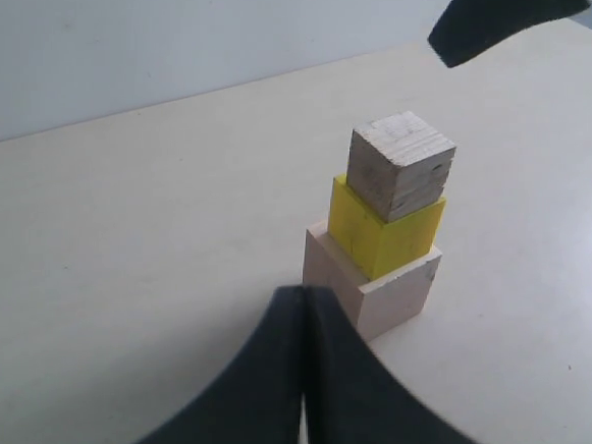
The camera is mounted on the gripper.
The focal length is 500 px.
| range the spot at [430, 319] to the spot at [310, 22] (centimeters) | 47.0 |
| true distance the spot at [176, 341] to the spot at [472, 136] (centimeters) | 45.6 |
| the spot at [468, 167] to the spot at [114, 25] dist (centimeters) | 45.2 |
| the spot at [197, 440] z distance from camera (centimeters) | 6.2 |
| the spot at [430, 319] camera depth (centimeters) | 45.4 |
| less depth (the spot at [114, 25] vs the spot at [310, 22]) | spot at [114, 25] |
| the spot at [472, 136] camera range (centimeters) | 65.6 |
